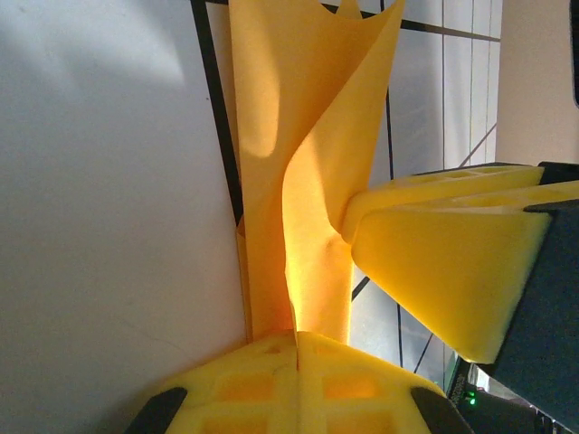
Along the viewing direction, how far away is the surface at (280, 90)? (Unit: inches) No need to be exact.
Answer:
around 3in
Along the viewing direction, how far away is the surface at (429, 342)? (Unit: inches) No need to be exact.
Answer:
around 10in
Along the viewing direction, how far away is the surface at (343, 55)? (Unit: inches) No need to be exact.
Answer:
around 4in
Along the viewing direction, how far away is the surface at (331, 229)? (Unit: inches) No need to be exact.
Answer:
around 4in
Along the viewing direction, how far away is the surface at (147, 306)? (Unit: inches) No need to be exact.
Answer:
around 3in
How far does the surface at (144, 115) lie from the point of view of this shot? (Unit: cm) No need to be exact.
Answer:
around 6cm
